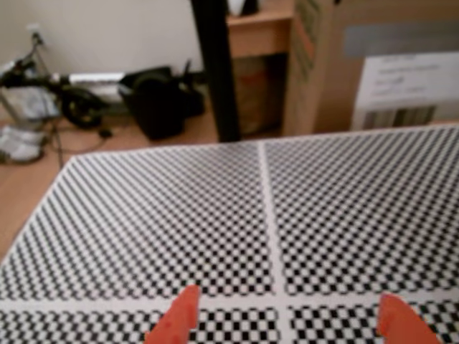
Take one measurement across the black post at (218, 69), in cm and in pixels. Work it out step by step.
Actual span ≈ 3.1 cm
Opposite edges: (205, 71), (232, 68)
Apparent span = √((232 − 205)² + (71 − 68)²) = 27 px
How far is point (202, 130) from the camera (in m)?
1.076
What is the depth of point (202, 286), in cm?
21.1
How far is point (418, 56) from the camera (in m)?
0.390
